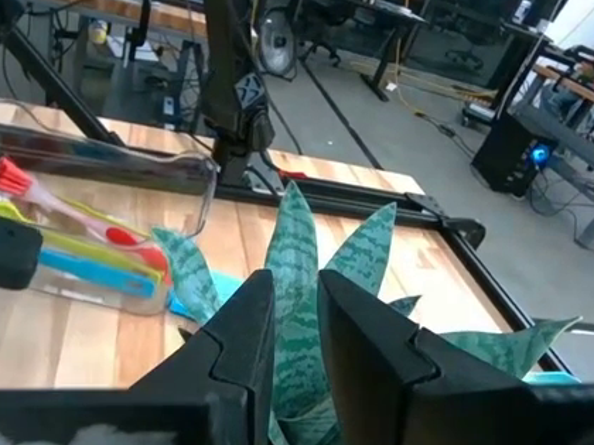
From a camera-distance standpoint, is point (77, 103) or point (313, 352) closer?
point (313, 352)

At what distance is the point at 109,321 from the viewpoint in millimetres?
416

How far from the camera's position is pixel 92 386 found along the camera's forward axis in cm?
35.9

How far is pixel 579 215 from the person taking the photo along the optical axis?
11.539 feet

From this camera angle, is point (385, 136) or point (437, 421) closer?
point (437, 421)

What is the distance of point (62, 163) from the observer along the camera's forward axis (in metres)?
0.561

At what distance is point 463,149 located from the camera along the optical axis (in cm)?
408.7

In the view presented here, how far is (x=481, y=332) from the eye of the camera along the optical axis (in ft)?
0.725

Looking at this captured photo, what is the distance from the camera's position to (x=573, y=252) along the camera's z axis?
3.056 meters

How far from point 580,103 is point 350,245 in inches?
163.94

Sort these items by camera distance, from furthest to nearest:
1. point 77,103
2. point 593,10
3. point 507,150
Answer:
point 593,10
point 507,150
point 77,103

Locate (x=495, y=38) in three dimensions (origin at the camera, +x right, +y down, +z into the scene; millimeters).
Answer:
(2145, -1995, 5102)

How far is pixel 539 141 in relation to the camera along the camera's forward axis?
10.920 feet

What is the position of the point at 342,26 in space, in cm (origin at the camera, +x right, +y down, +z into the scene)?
(47.9, -208.4, 488.0)

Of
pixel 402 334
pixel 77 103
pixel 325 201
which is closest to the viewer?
pixel 402 334

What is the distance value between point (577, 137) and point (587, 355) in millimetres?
1771

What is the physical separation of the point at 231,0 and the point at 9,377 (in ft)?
1.310

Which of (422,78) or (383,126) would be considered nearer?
(383,126)

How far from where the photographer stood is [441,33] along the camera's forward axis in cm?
506.3

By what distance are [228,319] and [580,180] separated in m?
3.904

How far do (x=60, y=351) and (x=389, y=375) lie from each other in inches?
15.12

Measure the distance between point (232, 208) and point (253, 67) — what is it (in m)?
0.195

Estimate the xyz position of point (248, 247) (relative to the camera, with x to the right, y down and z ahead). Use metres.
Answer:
(-0.062, 0.032, 0.578)
